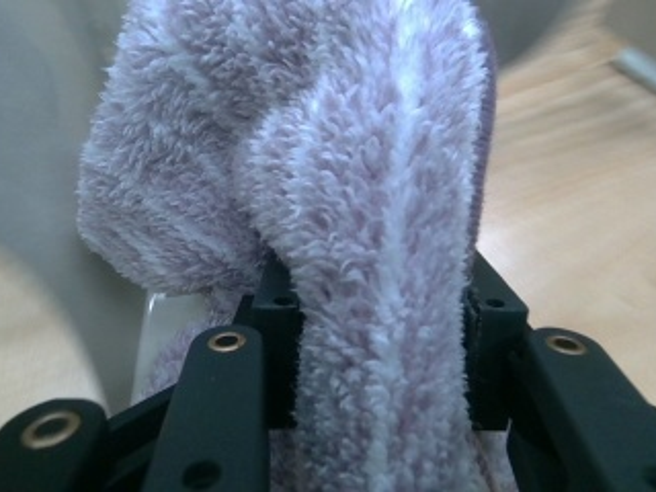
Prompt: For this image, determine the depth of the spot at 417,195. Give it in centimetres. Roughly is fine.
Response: I'd say 7 centimetres.

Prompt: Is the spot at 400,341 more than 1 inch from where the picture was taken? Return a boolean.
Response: true

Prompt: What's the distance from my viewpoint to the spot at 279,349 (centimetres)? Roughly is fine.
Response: The depth is 8 centimetres.

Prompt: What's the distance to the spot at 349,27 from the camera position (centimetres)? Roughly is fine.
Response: Somewhere near 8 centimetres.

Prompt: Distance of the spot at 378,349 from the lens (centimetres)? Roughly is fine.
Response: I'd estimate 7 centimetres.

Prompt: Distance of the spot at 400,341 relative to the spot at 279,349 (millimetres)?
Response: The distance is about 22 millimetres.

